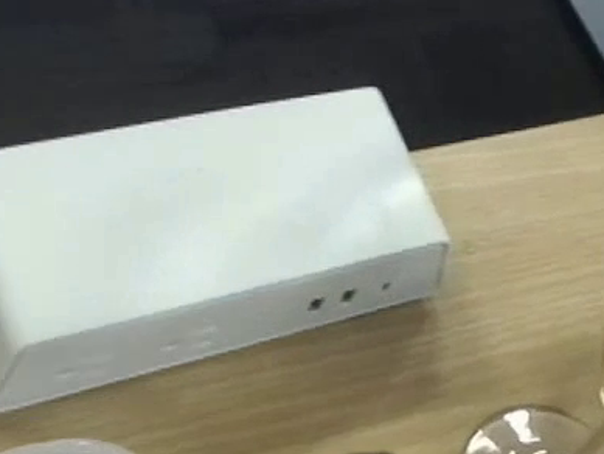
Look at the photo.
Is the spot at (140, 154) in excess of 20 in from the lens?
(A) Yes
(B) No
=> (B) No
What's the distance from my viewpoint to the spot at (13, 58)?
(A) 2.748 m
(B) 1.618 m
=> (B) 1.618 m
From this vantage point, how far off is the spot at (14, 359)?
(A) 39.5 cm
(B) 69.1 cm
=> (A) 39.5 cm
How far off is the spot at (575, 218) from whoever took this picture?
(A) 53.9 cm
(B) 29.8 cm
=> (A) 53.9 cm
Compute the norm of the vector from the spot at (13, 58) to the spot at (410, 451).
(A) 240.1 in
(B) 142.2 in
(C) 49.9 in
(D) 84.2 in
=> (C) 49.9 in
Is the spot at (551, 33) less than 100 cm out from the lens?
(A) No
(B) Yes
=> (A) No
